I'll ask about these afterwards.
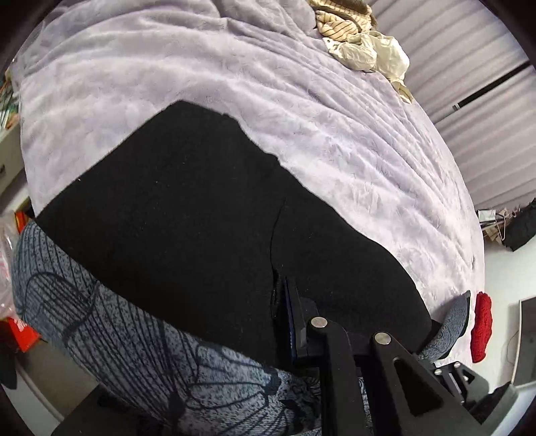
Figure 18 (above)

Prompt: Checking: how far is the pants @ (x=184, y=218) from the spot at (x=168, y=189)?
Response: About 24 mm apart.

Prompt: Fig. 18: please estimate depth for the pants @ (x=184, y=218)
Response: The camera is 125 mm from the pants @ (x=184, y=218).

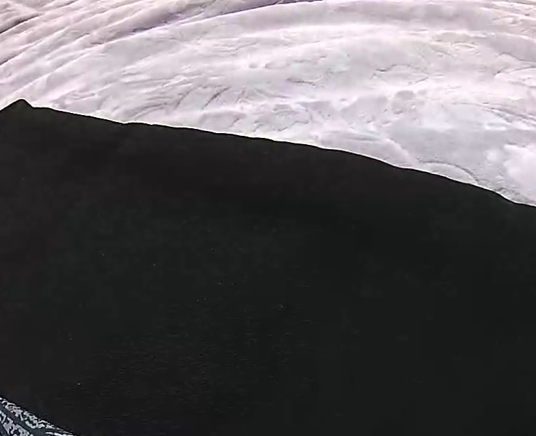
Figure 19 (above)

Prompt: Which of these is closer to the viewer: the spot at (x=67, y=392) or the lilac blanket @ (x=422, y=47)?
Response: It looks like the spot at (x=67, y=392) is nearer.

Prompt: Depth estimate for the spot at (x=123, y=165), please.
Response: It's roughly 188 mm from the lens.

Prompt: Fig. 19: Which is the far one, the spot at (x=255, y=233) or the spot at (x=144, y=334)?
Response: the spot at (x=255, y=233)

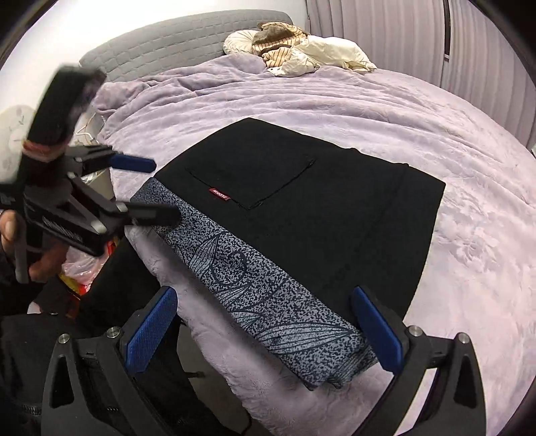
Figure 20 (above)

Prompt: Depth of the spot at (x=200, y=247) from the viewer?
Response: 151 mm.

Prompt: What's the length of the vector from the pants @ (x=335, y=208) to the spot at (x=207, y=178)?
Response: Roughly 122 mm.

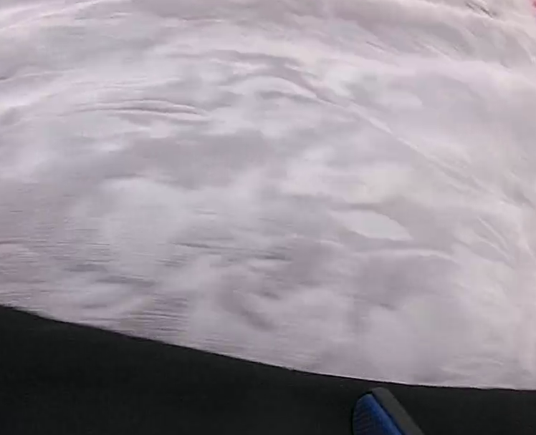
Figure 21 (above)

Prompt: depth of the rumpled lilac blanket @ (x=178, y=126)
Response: Around 173 mm.

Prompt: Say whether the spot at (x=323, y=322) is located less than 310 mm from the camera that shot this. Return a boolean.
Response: true

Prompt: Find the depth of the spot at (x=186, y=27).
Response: 224 mm, roughly.

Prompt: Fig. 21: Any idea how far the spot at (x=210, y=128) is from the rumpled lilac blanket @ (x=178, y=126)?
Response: Approximately 13 mm.

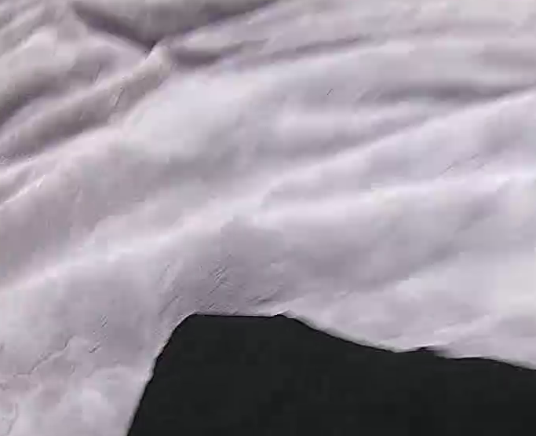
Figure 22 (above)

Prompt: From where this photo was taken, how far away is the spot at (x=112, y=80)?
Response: Roughly 363 mm.

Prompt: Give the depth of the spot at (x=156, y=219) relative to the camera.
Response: About 246 mm from the camera.

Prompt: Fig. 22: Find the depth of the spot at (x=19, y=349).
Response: Close to 210 mm.

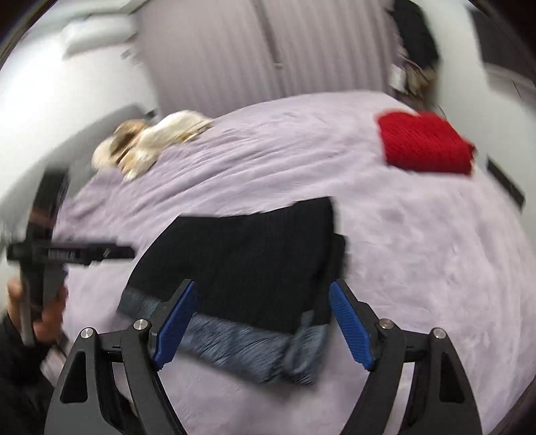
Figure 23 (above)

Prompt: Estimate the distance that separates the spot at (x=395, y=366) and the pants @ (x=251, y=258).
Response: Around 199 mm, point to point.

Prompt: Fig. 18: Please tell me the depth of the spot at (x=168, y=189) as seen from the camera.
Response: It's roughly 126 mm from the lens.

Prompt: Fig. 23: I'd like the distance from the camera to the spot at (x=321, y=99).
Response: The spot at (x=321, y=99) sits about 1047 mm away.

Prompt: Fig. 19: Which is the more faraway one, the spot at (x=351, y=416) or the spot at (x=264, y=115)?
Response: the spot at (x=264, y=115)

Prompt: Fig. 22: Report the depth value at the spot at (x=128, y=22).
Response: Maybe 418 mm.

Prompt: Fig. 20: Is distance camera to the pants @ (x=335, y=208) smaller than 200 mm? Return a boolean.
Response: true

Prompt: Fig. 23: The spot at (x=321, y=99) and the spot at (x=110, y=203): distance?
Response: 1284 mm

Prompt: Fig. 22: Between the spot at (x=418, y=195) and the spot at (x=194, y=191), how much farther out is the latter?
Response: Around 35 mm, I think.

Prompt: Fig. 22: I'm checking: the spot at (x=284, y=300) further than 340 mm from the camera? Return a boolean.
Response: false

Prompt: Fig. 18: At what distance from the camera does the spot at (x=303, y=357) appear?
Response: I'd say 63 mm.

